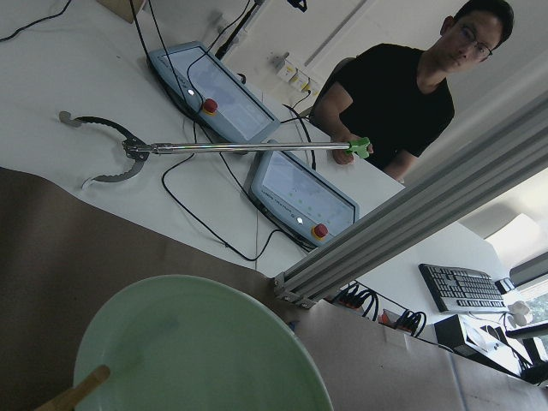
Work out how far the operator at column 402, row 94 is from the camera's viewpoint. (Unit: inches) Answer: 57.9 inches
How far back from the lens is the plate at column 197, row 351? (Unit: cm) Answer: 25.6 centimetres
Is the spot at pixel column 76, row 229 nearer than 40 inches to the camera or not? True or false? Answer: true
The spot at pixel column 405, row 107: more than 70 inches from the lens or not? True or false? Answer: false
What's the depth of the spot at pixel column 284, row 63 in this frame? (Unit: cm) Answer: 236.6 centimetres
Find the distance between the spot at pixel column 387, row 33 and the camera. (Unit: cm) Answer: 229.2 centimetres
